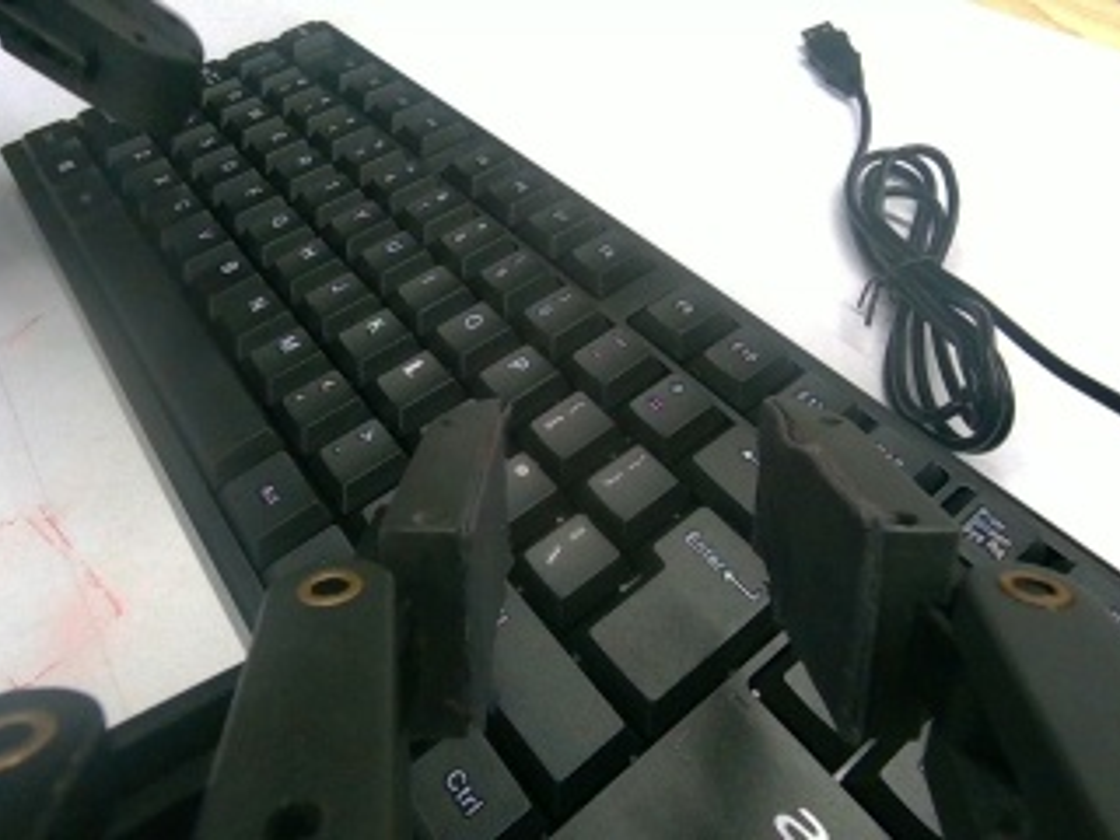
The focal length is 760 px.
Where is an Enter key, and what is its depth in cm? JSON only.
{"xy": [701, 568], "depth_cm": 13.6}
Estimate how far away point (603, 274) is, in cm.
18.7
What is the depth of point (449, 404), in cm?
16.8
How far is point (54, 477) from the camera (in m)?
0.184
